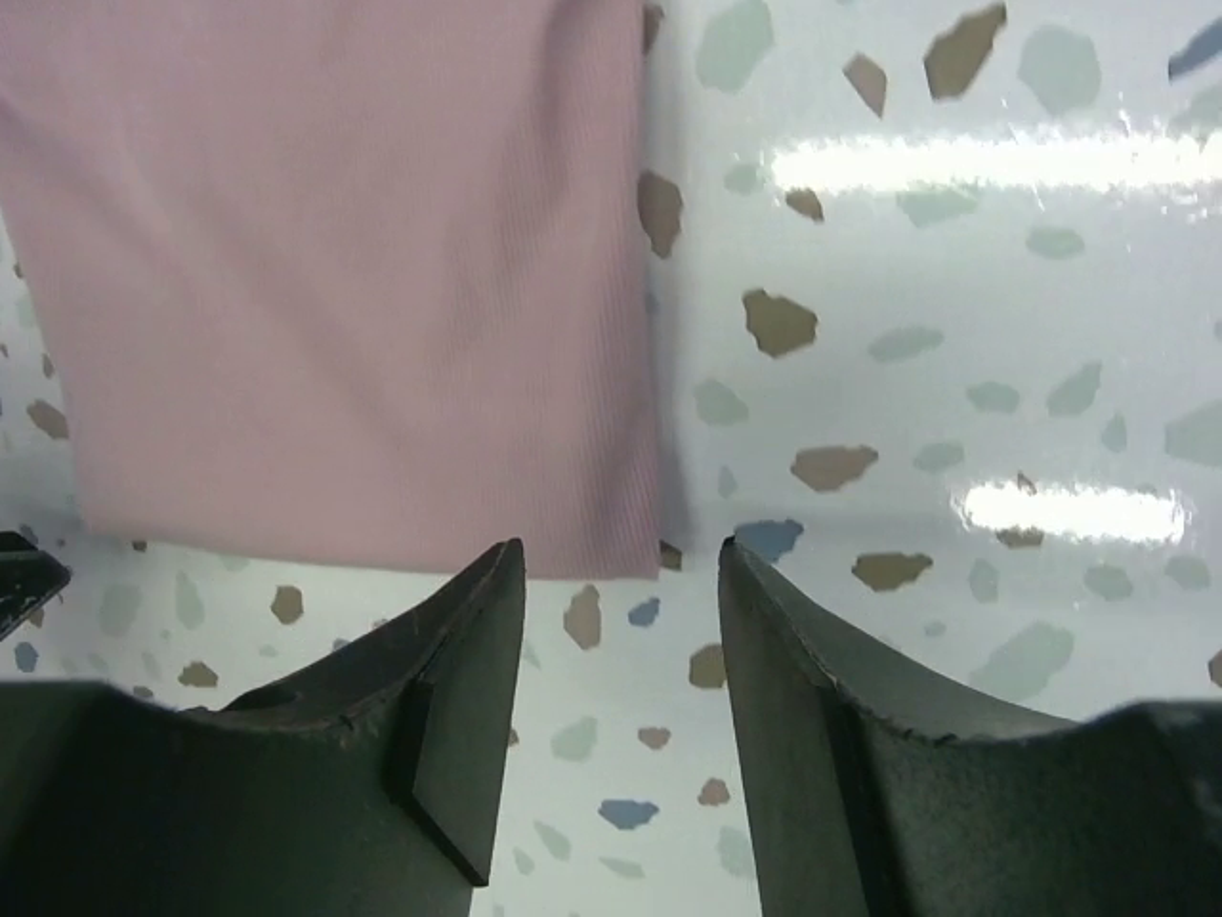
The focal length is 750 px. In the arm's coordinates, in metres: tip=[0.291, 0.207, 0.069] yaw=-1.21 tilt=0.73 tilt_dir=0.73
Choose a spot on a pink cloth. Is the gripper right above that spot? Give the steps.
Pink cloth: pixel (329, 237)
Spot straight below the gripper: (687, 495)
Offset right in the image ≈ -0.105 m
Offset up in the image ≈ 0.070 m
Image right, in the arm's axes = (cos(yaw), sin(yaw)) = (cos(-1.21), sin(-1.21)) = (0.353, -0.936)
Image up, in the arm's axes = (-sin(yaw), cos(yaw)) = (0.936, 0.353)
Move = offset right × image right + offset up × image up = -0.105 × (0.353, -0.936) + 0.070 × (0.936, 0.353) = (0.028, 0.123) m
New position = tip + move = (0.291, 0.207) + (0.028, 0.123) = (0.319, 0.330) m
Length of the move = √(0.028² + 0.123²) = 0.126 m
Lined up (within 0.02 m)? 0.126 ≥ 0.02, so no
